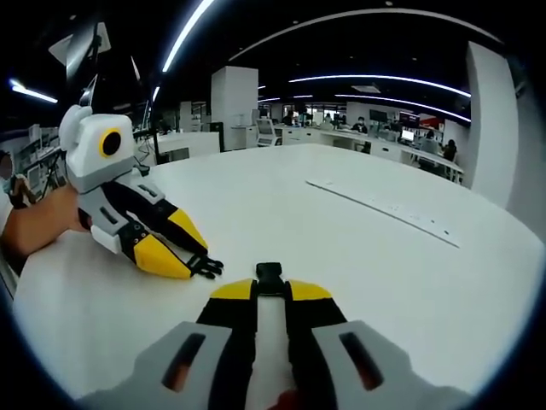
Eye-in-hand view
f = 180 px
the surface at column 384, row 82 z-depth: 362 cm.
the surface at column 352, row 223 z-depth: 21 cm.
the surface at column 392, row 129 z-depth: 375 cm.
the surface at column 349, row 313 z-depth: 10 cm.
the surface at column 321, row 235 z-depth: 19 cm.
